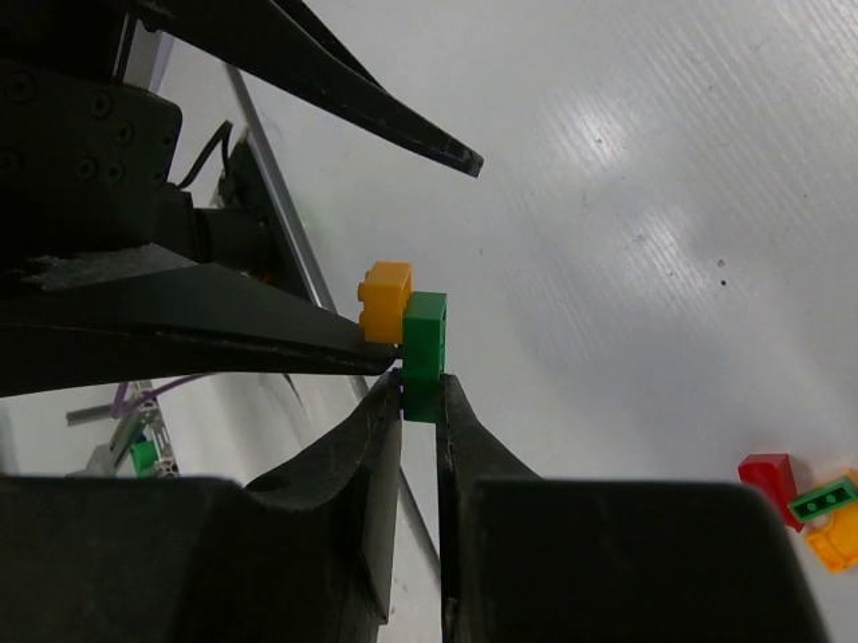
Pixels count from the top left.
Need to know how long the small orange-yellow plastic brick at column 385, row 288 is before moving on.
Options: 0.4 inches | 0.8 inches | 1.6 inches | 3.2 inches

0.8 inches

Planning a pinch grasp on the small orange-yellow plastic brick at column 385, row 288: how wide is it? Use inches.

0.5 inches

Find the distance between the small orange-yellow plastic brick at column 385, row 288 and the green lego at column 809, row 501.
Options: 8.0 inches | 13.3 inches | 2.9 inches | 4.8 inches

8.0 inches

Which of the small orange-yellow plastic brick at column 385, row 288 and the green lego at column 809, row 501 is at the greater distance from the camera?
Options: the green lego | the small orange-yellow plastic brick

the green lego

